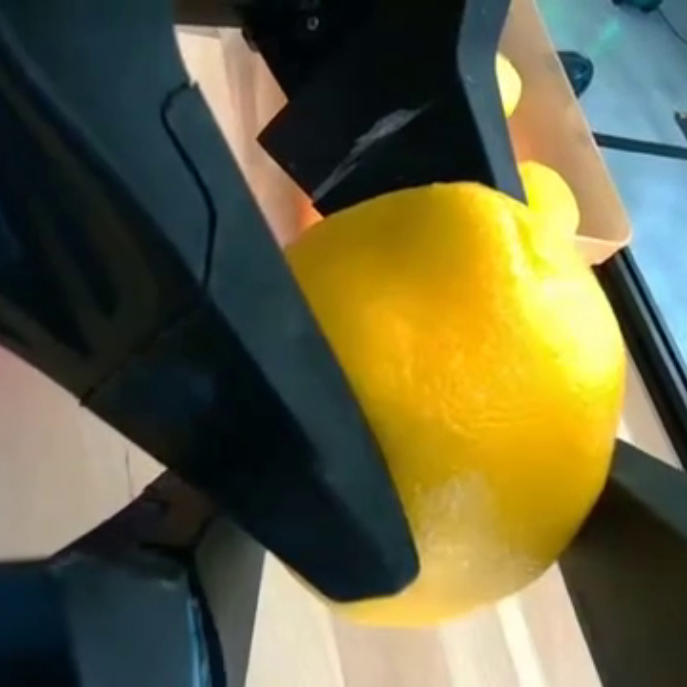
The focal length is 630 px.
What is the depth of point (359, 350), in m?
0.07
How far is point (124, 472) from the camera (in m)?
0.25
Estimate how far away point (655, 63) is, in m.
2.67
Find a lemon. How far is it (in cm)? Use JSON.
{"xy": [449, 285], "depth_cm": 7.2}
